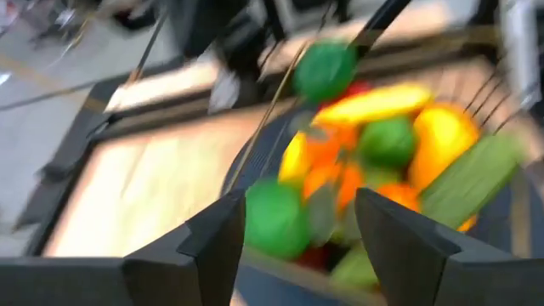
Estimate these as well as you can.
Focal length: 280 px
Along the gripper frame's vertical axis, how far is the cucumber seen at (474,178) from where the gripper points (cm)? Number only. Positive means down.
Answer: 2.0
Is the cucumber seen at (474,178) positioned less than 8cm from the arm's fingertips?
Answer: Nope
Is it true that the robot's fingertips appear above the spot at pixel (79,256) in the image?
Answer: Yep
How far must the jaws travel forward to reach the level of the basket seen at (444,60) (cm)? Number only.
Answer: 33.9
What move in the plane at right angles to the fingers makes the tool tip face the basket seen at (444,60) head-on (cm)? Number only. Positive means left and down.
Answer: [-24.6, -5.0]
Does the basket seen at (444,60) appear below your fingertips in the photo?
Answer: Nope
